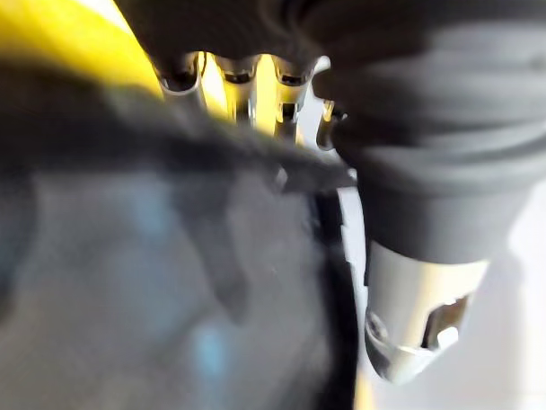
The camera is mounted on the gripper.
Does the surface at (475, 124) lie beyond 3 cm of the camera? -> yes
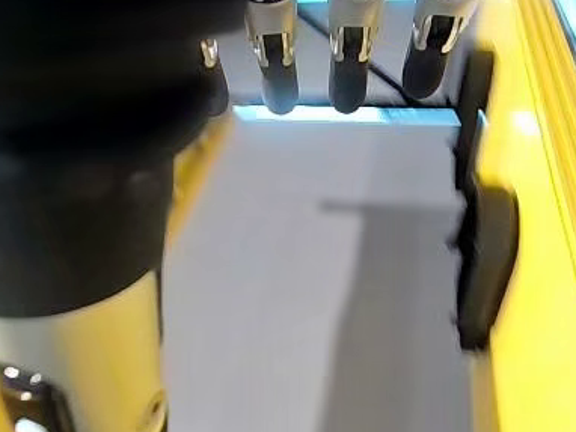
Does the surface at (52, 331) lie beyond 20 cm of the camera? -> no
